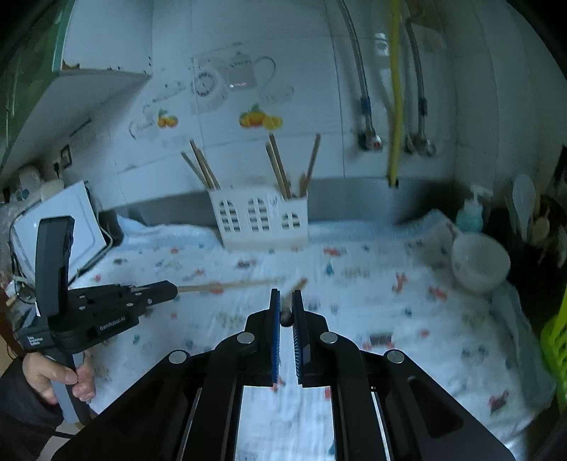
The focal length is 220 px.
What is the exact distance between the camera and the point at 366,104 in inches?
14.37

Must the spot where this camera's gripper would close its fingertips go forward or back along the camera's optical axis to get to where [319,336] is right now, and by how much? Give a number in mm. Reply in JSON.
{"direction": "back", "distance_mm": 50}

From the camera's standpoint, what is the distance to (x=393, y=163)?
442 millimetres

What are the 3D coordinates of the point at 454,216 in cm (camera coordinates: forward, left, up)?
(43.7, -44.7, 6.4)

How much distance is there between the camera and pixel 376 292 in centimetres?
31.6

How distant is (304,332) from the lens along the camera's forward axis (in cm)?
8.2

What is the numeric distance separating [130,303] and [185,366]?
132mm

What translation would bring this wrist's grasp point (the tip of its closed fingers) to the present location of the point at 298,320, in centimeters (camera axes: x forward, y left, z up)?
(-3.7, -0.6, 0.1)

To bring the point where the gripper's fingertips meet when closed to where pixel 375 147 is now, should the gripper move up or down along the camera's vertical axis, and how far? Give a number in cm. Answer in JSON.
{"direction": "up", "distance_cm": 22.2}

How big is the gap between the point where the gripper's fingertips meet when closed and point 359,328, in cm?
18.8

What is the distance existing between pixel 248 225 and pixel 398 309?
315 millimetres

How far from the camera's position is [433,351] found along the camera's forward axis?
203 millimetres

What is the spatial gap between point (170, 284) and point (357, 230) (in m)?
0.413

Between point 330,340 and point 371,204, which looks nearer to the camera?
point 330,340

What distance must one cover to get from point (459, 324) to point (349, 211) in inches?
14.06

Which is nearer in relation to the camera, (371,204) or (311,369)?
(311,369)

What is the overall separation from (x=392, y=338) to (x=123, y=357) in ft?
1.283

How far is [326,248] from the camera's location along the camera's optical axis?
0.443 m

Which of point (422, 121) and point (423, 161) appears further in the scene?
point (423, 161)

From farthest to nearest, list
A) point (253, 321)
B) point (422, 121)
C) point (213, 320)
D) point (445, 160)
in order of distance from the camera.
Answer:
point (445, 160) > point (422, 121) > point (213, 320) > point (253, 321)

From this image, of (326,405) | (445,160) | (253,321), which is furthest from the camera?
(445,160)

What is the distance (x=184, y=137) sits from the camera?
1.516 ft

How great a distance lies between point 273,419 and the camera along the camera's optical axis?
0.171 meters

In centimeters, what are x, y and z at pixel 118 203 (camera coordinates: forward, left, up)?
(56.8, 54.6, 12.6)

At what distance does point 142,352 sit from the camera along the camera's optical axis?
0.246m

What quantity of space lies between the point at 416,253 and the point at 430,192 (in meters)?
0.198

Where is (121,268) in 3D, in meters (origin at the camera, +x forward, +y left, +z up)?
(0.446, 0.414, -0.071)
